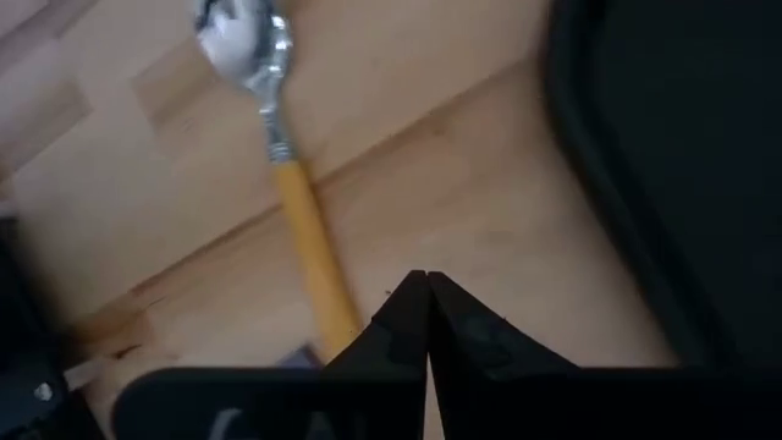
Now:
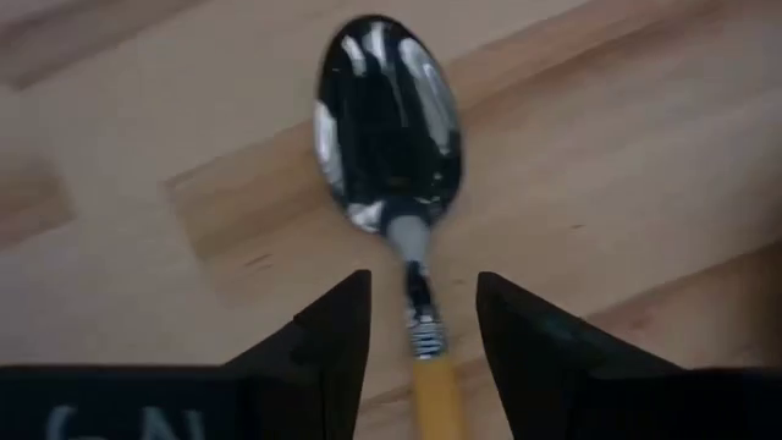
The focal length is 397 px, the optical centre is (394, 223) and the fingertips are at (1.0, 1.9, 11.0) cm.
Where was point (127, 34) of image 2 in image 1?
out of view
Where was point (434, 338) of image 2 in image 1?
[283, 145]
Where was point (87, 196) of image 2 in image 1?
[95, 94]
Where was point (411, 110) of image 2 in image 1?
out of view
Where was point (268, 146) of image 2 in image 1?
[181, 47]
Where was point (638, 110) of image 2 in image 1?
out of view
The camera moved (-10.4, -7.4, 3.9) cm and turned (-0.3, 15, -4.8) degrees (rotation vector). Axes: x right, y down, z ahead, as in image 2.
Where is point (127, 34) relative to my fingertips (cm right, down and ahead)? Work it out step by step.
Match in image 1: out of view, so can't triangulate
Depth by eye: about 11.1 cm
Right of the camera: about -7.6 cm
Down from the camera: about -5.4 cm
Offset = (right, down, depth) - fingertips = (-7.6, -5.4, 11.1) - (1.0, 1.9, 11.0) = (-8.6, -7.3, 0.1) cm
Between the fingers? no
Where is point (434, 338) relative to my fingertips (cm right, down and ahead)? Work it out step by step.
Match in image 1: (283, 145)
Lens distortion: small
Corrected for the turn = (283, 145) rotated by (0.3, -15, 4.8) degrees = (167, 119)
Shift in x = 167 - 434 = -267 px
Pixels from centre = 167 - 394 = -227 px
Depth = (focal length * move right - pixels from centre * move ahead) / shift = (397 * (-10.4) - (-227) * 3.9) / (-267) = (-4128.8 - (-885.3)) / (-267) = -3243.5 / (-267) = 12.1 cm
Right of the camera = (x - centre x) * depth / focal length = (434 - 394) * 12.1 / 397 = 1.2 cm
Down from the camera = (y - centre y) * depth / focal length = (338 - 223) * 12.1 / 397 = 3.5 cm
Offset = (right, down, depth) - fingertips = (1.2, 3.5, 12.1) - (1.0, 1.9, 11.0) = (0.2, 1.6, 1.1) cm
Between the fingers? no
